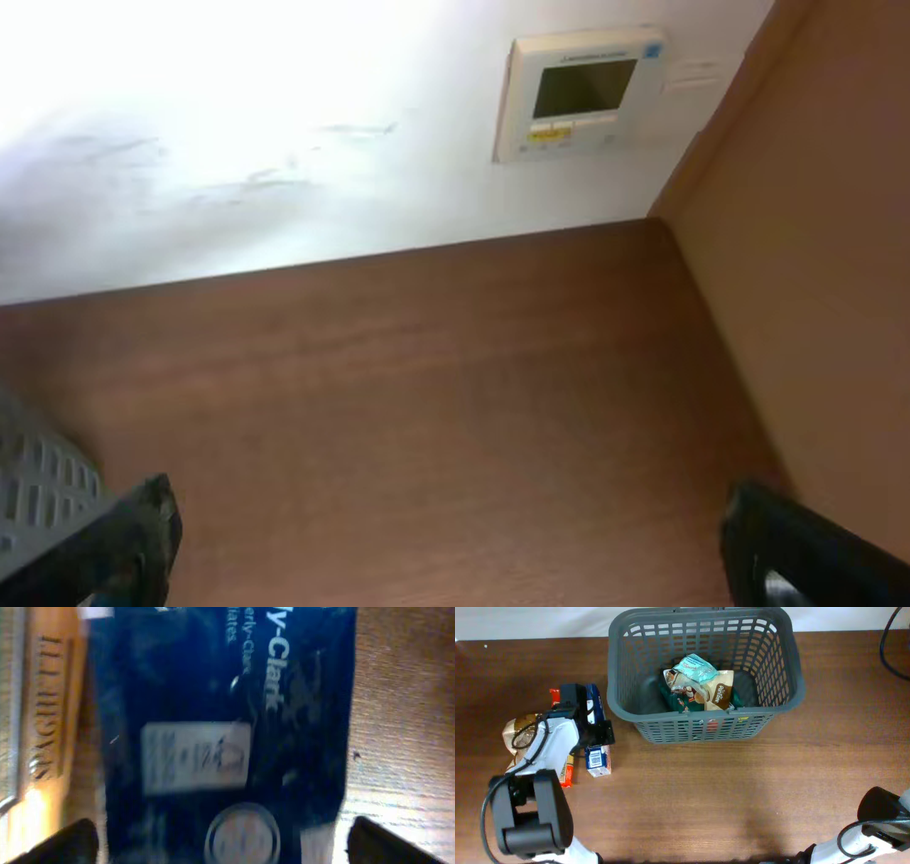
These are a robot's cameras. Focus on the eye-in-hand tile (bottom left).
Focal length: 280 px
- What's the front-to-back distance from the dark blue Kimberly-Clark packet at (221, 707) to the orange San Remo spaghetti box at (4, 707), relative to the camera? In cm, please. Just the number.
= 4.1
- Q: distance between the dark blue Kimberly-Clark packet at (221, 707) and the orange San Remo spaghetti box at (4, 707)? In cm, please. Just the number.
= 8.9
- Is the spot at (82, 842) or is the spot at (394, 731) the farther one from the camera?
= spot at (394, 731)
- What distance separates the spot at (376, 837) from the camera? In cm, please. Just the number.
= 7.8
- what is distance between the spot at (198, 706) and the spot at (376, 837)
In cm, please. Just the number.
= 6.2
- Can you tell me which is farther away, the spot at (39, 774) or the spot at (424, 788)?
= spot at (424, 788)
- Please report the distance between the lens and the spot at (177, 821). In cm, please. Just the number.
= 6.5
